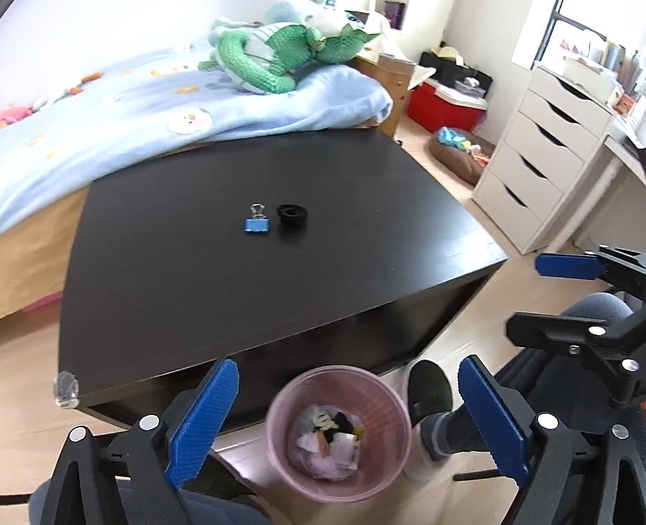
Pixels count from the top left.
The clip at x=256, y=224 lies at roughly 33.8 cm from the camera.
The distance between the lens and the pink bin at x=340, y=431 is 50.4 cm.
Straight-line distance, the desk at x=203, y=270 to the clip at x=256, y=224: 8.4 cm.
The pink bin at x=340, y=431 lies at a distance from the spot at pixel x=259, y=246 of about 40.5 cm.
